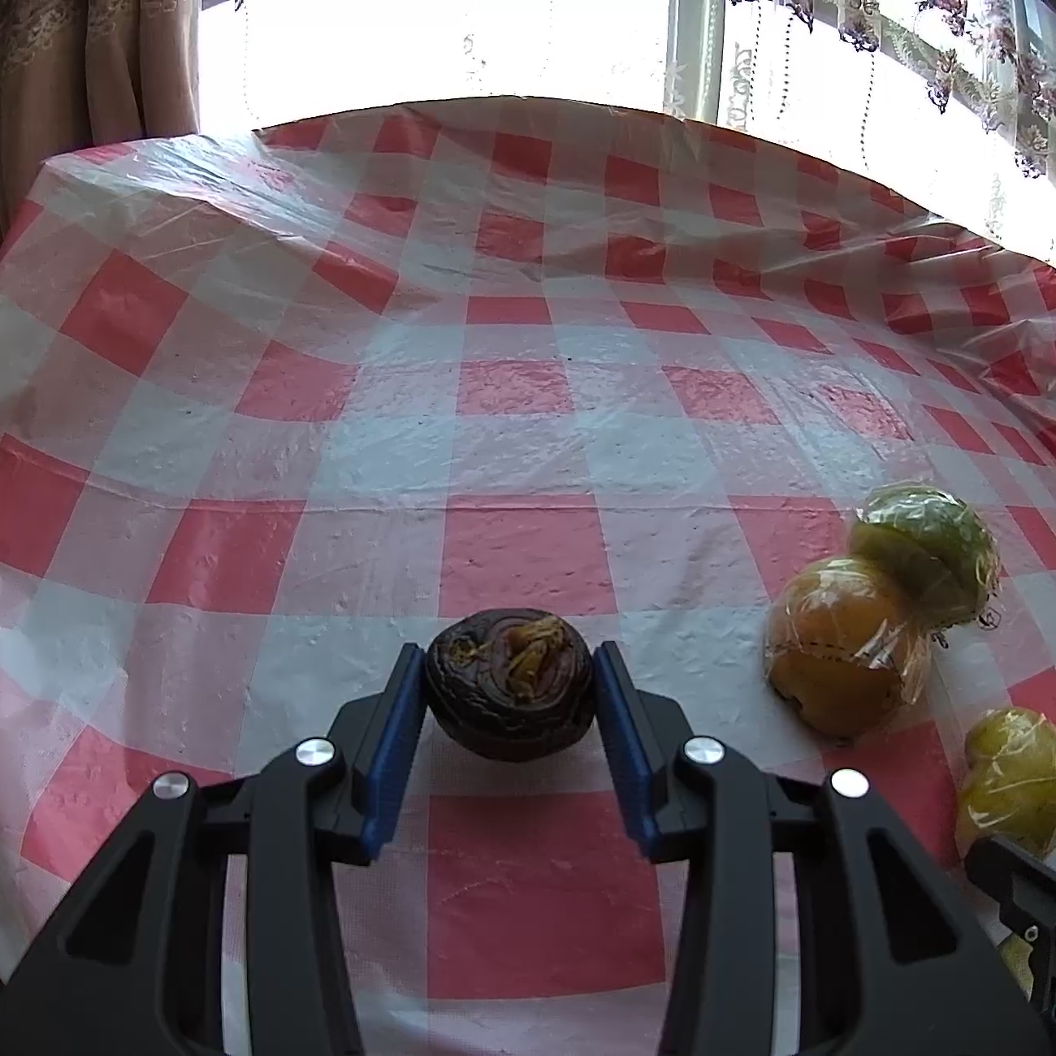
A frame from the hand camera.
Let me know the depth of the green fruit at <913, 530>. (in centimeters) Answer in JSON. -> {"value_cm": 11}
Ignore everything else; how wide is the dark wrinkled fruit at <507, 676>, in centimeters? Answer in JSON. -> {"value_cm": 4}
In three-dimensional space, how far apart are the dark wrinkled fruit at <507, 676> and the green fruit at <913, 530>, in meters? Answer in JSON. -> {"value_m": 0.12}
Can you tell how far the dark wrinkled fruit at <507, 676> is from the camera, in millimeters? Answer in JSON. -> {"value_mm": 106}
